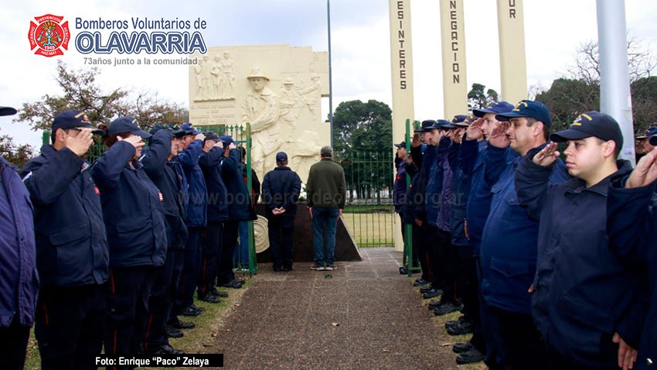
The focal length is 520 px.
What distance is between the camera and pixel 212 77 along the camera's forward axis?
12547 millimetres

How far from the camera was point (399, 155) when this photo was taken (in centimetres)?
791

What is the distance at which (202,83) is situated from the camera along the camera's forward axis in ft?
41.2

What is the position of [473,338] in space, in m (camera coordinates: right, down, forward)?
(1.25, 1.32, 4.46)

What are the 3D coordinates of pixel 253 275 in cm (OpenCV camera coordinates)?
(-118, 143, 824)

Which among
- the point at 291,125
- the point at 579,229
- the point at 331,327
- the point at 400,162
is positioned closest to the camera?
the point at 579,229

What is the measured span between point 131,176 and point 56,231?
2.69 ft

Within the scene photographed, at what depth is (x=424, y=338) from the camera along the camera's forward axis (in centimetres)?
496

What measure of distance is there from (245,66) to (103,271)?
10.0 metres

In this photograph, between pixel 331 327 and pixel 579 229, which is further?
pixel 331 327

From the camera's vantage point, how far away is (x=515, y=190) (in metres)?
3.05

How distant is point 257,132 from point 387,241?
431cm

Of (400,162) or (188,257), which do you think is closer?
(188,257)

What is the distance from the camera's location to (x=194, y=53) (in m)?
12.5

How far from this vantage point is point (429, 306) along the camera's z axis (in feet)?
19.9

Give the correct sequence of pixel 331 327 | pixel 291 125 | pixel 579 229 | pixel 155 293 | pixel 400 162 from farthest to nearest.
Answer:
pixel 291 125, pixel 400 162, pixel 331 327, pixel 155 293, pixel 579 229

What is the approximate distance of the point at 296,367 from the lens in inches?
166

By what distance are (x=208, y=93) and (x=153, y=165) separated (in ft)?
29.0

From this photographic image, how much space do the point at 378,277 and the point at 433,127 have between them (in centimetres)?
317

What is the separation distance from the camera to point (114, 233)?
349cm

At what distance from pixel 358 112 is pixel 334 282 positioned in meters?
32.6

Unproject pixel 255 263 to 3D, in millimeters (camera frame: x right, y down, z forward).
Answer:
(-1170, 1257, 8312)
